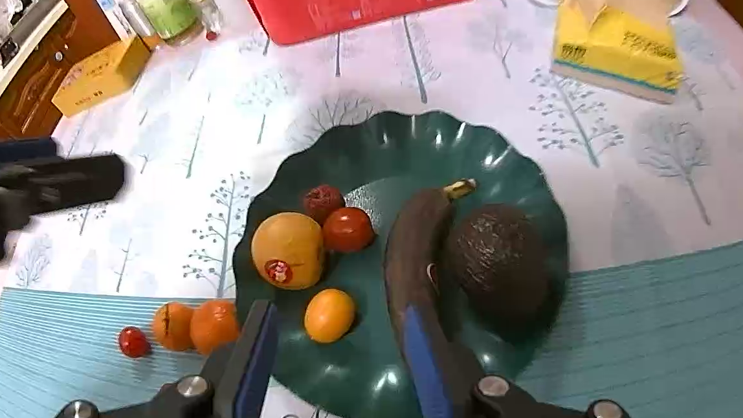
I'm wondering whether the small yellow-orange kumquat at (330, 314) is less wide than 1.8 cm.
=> No.
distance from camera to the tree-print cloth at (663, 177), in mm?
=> About 254 mm.
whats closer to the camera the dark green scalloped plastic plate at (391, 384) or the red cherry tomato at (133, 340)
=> The dark green scalloped plastic plate.
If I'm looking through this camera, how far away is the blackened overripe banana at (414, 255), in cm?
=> About 24.6 cm.
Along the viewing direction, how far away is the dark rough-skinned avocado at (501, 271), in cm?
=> About 21.4 cm.
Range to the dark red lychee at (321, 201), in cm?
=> About 29.9 cm.
